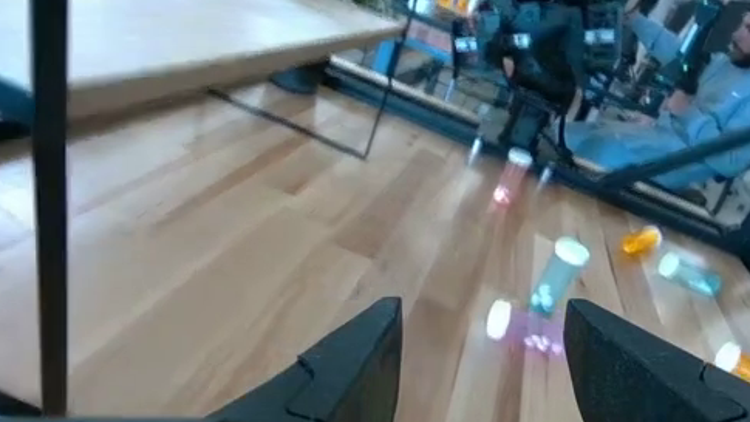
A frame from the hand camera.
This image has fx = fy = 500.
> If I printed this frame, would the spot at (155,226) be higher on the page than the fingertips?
yes
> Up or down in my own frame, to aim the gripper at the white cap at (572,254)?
down
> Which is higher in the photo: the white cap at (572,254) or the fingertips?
the white cap at (572,254)
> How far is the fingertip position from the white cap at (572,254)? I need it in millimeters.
around 293 millimeters
